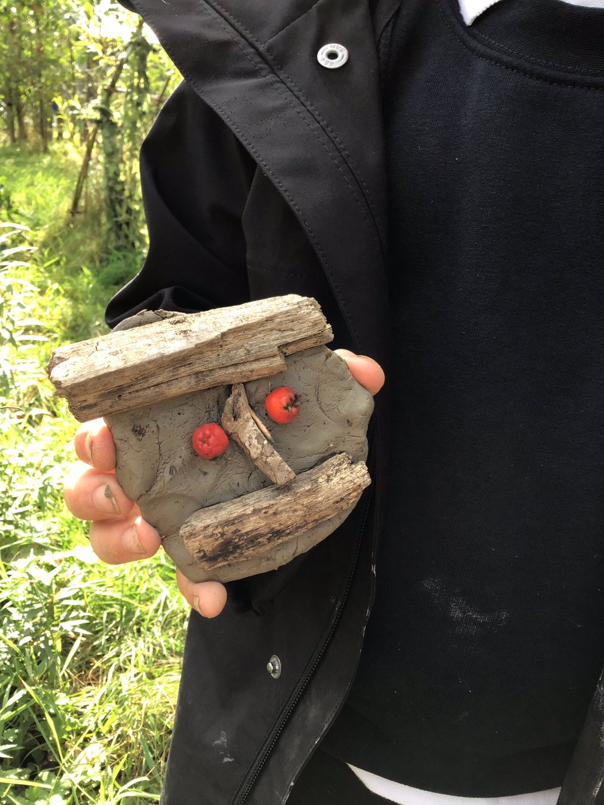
> From this photo, how wide is the clay face sculpture at (x=259, y=451)? (in centimetres) Just the number.
10.9
> How long does the driftwood piece at (x=184, y=355) measure from end to end? (in centimetres) Just the number.
8.8
